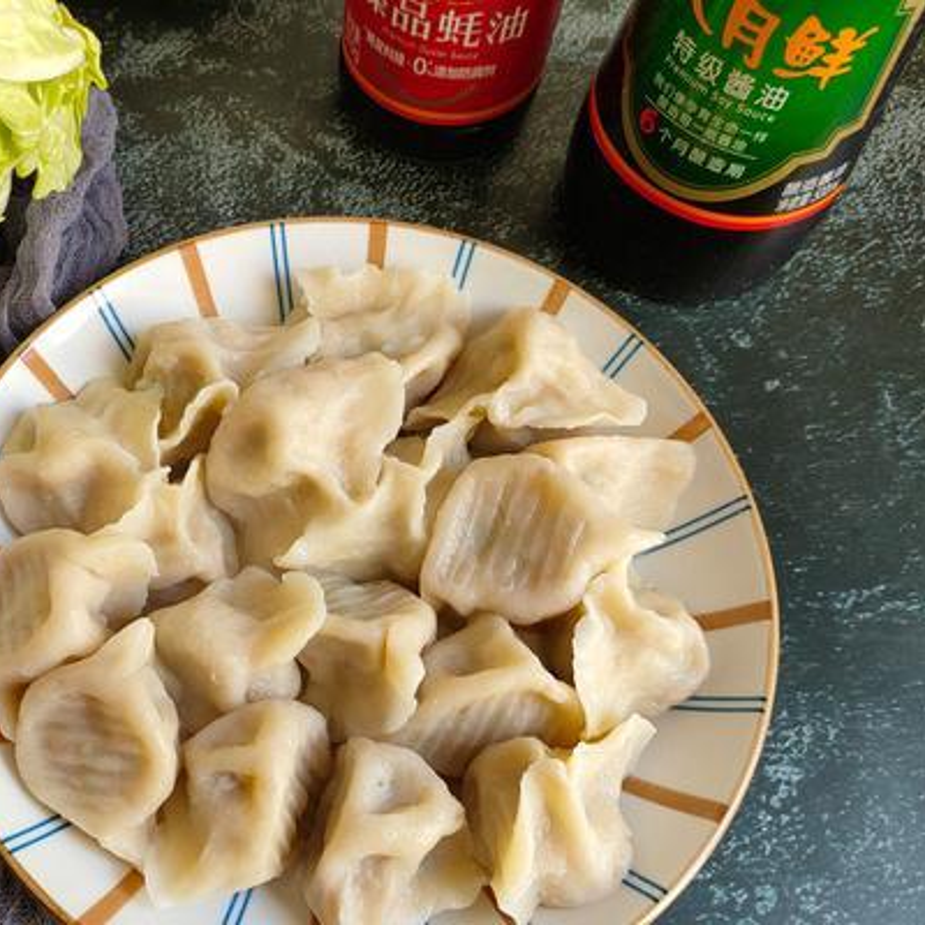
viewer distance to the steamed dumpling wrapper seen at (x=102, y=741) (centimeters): 54.0
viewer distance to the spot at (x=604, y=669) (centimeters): 55.4
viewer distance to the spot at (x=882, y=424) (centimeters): 66.3
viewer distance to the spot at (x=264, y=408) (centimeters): 57.1
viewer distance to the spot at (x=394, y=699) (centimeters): 54.4
